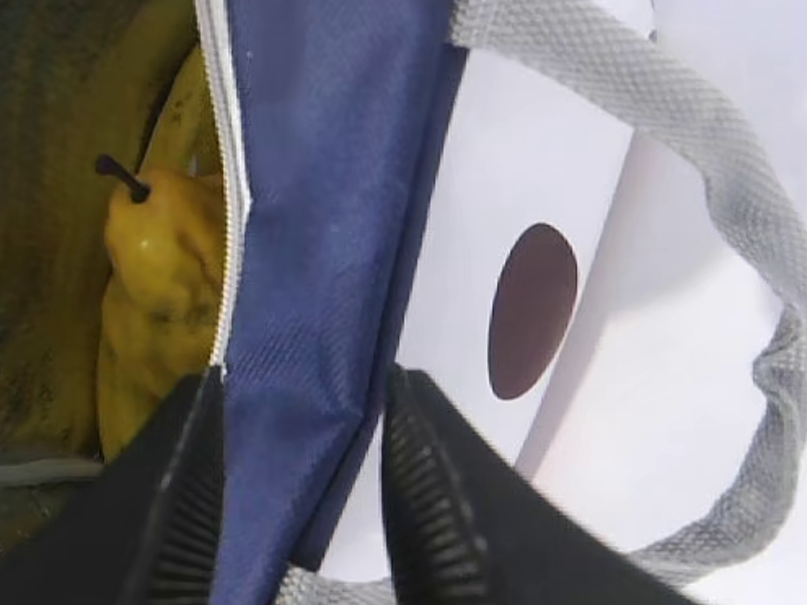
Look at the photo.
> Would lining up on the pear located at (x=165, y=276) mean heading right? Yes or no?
No.
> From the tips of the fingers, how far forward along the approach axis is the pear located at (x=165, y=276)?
9.1 centimeters forward.
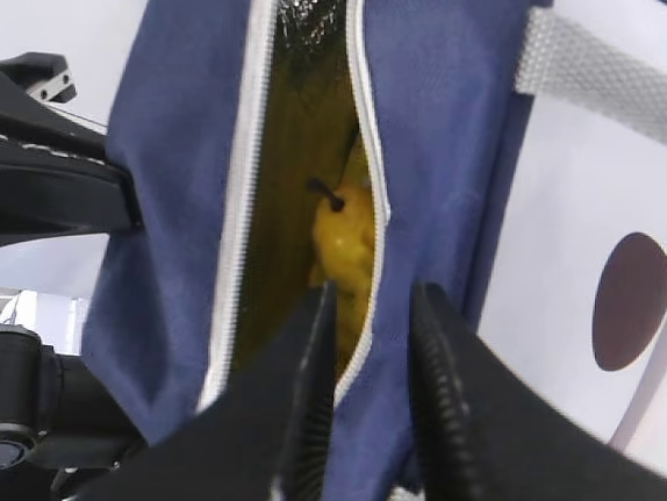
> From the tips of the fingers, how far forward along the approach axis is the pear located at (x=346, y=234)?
8.2 centimeters forward.
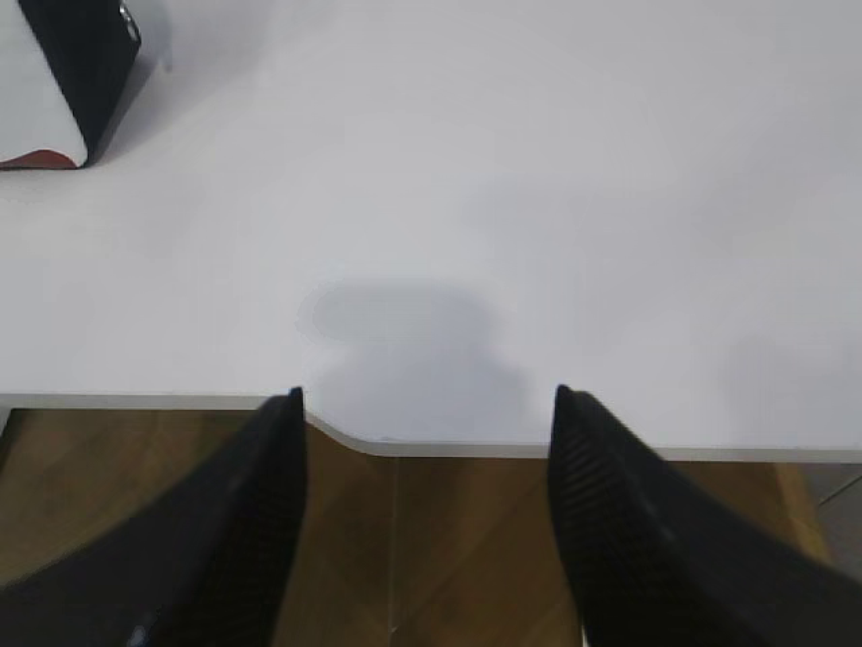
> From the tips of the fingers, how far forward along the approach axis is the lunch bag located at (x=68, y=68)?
32.1 centimeters forward.
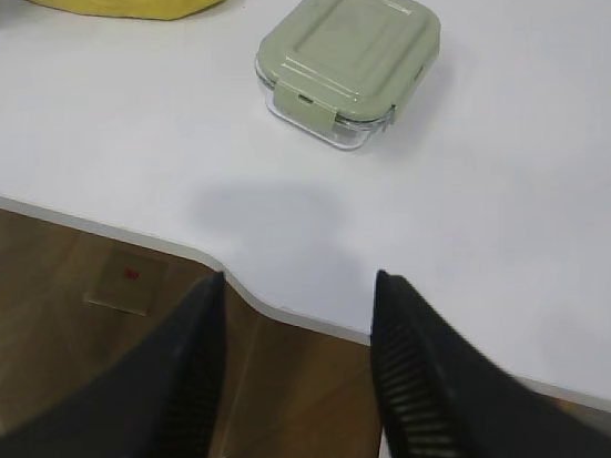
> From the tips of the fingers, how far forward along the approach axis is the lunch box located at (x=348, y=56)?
28.9 centimeters forward.
